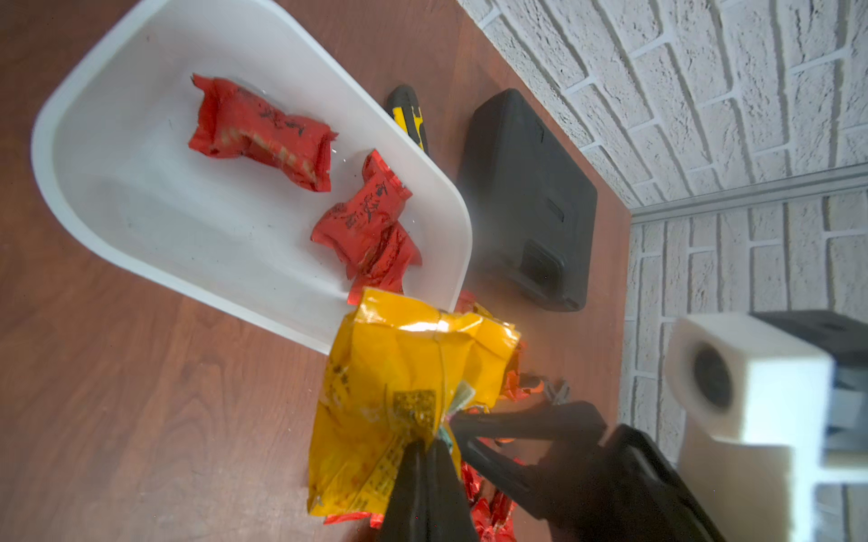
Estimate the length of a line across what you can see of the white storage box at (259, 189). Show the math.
Actual size ≈ 16.9 cm
Edges: (164, 284), (362, 89)
Apparent size = sqrt((362 - 164)^2 + (284 - 89)^2) = 278 px
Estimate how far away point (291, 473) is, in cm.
24.3
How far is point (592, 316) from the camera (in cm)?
59.0
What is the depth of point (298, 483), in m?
0.25
